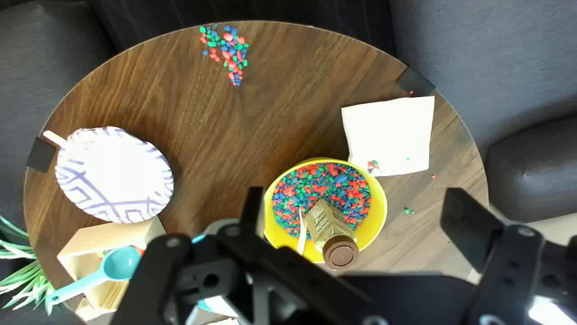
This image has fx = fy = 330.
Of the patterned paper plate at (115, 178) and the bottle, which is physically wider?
The patterned paper plate
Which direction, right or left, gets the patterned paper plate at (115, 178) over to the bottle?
Right
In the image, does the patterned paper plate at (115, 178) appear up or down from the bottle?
Up
